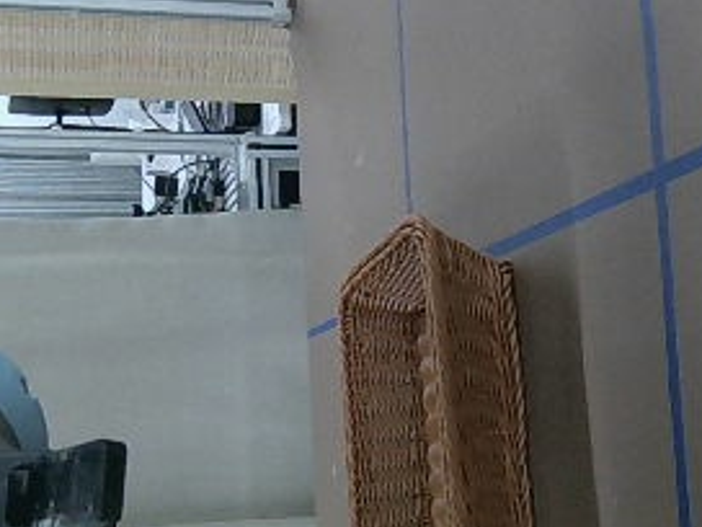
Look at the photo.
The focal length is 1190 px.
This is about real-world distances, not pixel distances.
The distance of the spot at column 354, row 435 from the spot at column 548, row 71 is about 0.34 m.
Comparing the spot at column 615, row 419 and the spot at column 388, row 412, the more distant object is the spot at column 388, row 412.
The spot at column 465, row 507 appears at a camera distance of 0.72 m.
